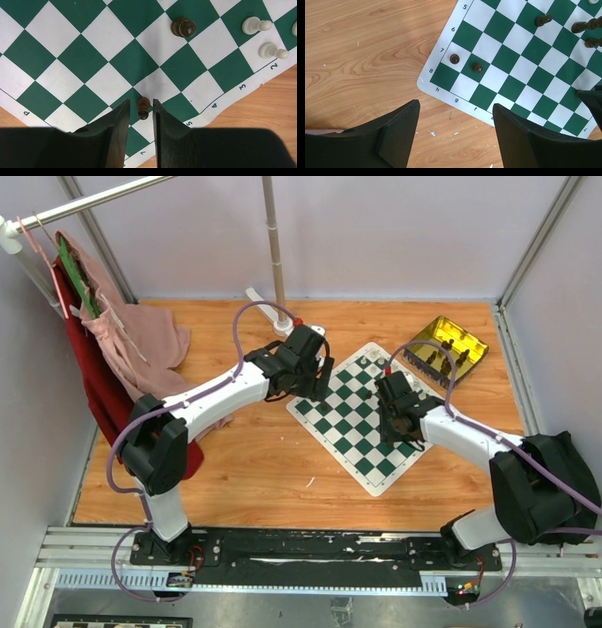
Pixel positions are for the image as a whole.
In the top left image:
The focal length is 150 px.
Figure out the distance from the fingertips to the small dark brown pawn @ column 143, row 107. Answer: 0.4 inches
